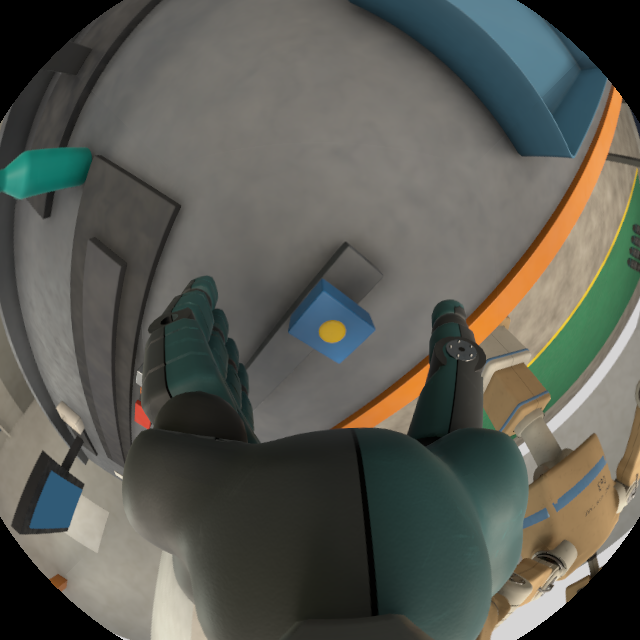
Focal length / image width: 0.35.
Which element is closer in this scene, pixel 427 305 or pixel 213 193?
pixel 213 193

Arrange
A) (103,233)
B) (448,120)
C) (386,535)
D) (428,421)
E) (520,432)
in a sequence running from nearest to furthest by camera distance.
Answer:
1. (386,535)
2. (428,421)
3. (448,120)
4. (103,233)
5. (520,432)

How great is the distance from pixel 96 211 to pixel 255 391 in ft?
1.144

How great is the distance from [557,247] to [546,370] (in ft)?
9.500

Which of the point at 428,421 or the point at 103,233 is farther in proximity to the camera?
the point at 103,233

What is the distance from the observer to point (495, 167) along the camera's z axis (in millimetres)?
171

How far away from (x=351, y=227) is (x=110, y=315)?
1.158ft

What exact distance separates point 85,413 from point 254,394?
844 millimetres

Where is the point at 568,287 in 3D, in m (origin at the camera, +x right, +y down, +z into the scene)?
(2.307, -0.302, 1.165)

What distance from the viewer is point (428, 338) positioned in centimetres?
29.5

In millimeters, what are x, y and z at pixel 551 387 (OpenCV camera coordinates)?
(3347, 976, 1932)

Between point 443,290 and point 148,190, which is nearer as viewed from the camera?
point 148,190

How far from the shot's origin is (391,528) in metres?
0.017

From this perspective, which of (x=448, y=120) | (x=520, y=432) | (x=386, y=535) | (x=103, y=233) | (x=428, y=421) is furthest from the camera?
(x=520, y=432)

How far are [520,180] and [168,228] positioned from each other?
44.5cm

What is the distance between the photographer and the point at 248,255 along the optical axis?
23.4 cm

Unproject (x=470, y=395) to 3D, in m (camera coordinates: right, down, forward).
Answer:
(0.066, 0.033, 0.080)

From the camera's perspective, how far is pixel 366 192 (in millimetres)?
202

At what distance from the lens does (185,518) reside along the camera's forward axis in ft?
0.071

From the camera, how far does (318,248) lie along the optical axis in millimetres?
232

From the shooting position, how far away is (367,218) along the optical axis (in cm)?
21.6

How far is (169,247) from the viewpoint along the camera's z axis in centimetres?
22.2

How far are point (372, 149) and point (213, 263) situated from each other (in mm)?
213
